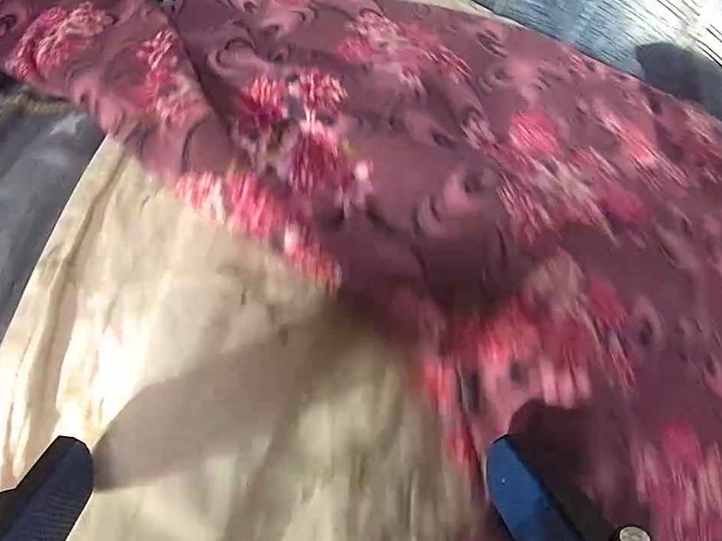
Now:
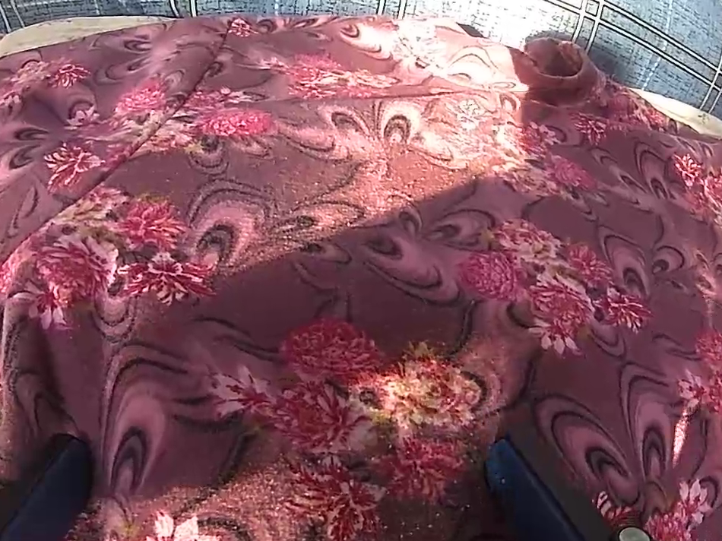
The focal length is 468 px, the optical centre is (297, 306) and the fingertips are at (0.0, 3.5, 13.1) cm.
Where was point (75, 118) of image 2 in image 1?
[471, 131]
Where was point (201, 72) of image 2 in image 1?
[578, 126]
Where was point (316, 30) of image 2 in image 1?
[629, 92]
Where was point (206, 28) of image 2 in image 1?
[558, 57]
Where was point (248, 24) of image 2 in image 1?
[581, 62]
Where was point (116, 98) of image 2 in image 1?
[506, 119]
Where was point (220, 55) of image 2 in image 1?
[578, 101]
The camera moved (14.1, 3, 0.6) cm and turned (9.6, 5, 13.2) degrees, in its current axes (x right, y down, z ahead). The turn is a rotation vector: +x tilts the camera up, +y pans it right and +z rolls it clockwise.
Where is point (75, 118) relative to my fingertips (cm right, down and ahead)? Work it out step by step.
Match in image 1: (471, 131)
Lens distortion: too large to triangulate
Depth ≈ 17.5 cm
Right of the camera ≈ -9.6 cm
Down from the camera ≈ -8.2 cm
Offset = (right, down, depth) - fingertips = (-9.6, -8.2, 17.5) - (0.0, 3.5, 13.1) = (-9.6, -11.7, 4.4) cm
Between the fingers? no
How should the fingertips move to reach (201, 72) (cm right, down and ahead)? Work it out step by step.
Match in image 1: (578, 126)
Lens distortion: too large to triangulate
Depth ≈ 19.7 cm
Right of the camera ≈ -4.5 cm
Down from the camera ≈ -11.0 cm
Offset = (right, down, depth) - fingertips = (-4.5, -11.0, 19.7) - (0.0, 3.5, 13.1) = (-4.5, -14.5, 6.6) cm
Between the fingers? no
